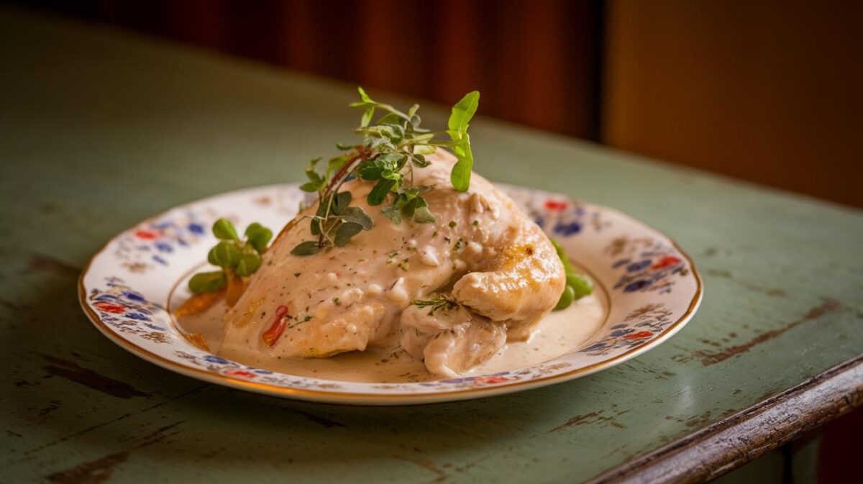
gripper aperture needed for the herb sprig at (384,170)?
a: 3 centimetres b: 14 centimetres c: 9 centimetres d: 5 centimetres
d: 5 centimetres
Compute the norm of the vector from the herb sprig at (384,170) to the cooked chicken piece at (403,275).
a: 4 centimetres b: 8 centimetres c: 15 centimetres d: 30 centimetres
a: 4 centimetres
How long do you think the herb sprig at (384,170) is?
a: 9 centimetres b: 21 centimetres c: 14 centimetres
a: 9 centimetres
